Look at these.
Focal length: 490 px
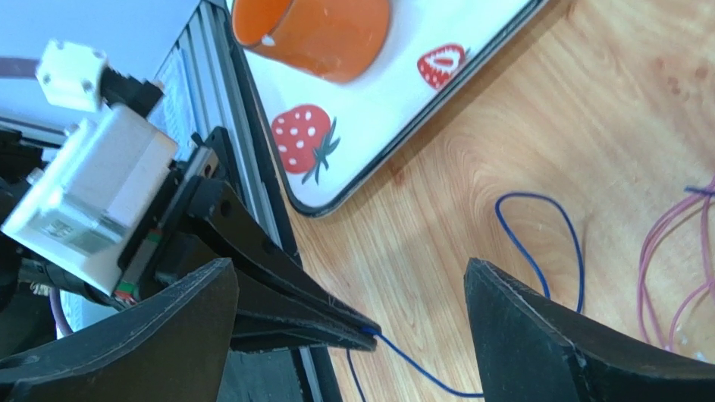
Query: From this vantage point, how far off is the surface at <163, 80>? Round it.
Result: ~67 centimetres
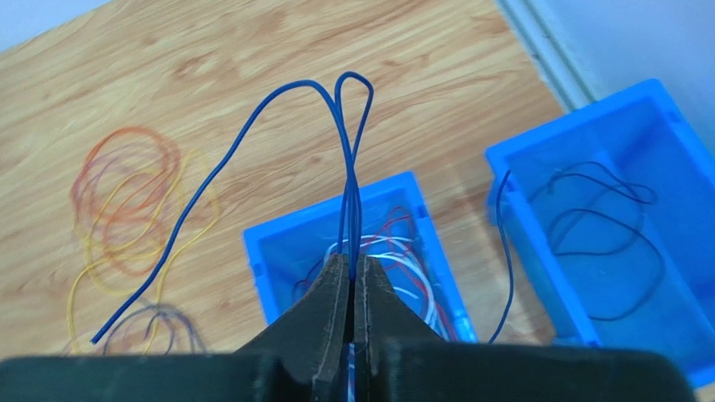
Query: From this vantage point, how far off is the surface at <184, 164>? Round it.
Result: ~56 centimetres
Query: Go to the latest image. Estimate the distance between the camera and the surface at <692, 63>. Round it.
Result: ~42 centimetres
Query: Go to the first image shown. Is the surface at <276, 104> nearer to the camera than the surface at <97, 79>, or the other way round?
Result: the surface at <97, 79>
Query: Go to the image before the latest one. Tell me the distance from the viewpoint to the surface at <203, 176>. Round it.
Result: ~21 centimetres
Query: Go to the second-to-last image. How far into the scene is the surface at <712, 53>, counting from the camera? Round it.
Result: ~22 centimetres
